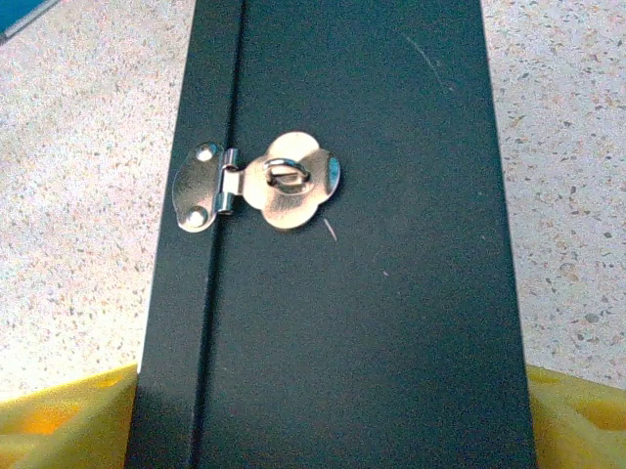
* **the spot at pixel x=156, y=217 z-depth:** 25.9 cm
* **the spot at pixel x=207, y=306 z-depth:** 8.0 cm
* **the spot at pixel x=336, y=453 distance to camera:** 6.8 cm
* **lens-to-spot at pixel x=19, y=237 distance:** 29.7 cm
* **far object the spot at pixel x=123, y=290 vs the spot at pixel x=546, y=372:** The spot at pixel x=123, y=290
